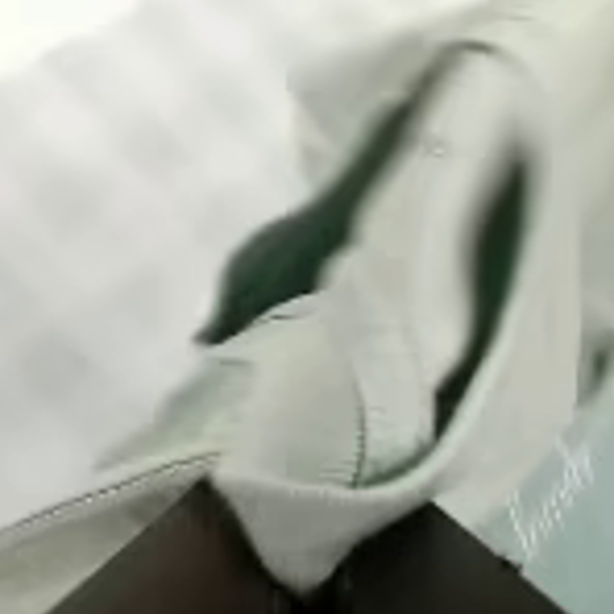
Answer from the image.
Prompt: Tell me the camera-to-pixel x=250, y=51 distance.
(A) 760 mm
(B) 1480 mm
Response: A

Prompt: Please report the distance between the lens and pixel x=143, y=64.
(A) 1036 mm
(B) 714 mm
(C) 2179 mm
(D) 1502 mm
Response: B

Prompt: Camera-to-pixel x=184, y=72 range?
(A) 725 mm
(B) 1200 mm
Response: A

